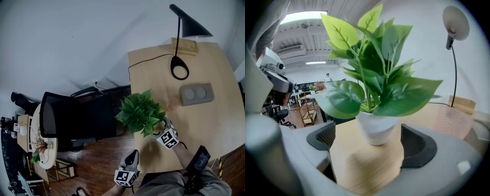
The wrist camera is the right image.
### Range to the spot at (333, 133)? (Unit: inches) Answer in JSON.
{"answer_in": 3}

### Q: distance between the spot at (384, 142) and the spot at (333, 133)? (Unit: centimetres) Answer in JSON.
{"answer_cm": 12}

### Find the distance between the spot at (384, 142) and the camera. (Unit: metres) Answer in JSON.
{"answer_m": 0.12}

